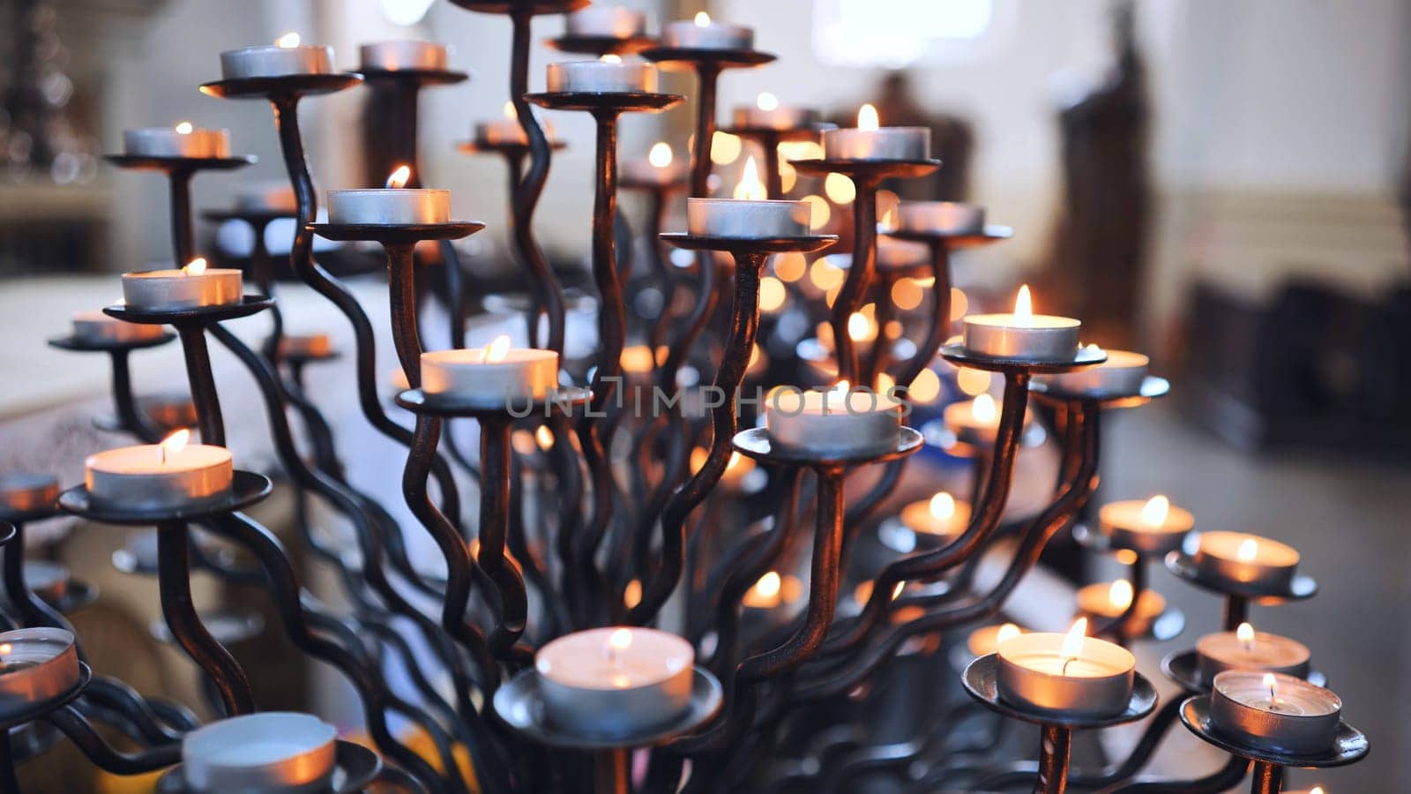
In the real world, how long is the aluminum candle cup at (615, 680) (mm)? 39 mm
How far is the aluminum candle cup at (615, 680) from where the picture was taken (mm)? 395 mm
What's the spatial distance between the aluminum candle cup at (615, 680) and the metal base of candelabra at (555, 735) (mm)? 20 mm
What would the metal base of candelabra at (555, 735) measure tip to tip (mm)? 55 mm
